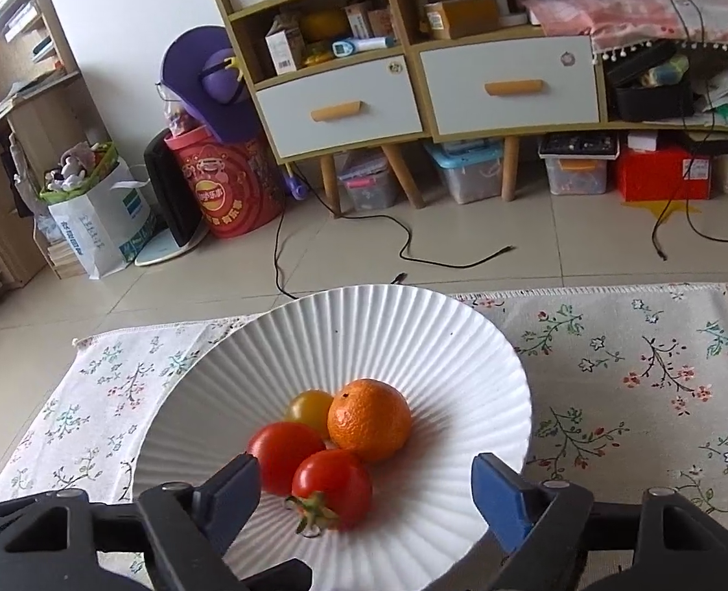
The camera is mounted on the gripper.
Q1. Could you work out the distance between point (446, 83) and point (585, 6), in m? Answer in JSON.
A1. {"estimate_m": 0.355}

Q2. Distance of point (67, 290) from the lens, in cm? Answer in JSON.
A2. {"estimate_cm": 150.9}

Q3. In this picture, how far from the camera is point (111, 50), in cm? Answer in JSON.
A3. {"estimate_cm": 127.0}

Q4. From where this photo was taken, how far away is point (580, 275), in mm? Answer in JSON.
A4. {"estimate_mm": 821}

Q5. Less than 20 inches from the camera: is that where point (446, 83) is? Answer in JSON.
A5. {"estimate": false}

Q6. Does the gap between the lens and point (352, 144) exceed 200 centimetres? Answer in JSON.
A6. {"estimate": false}

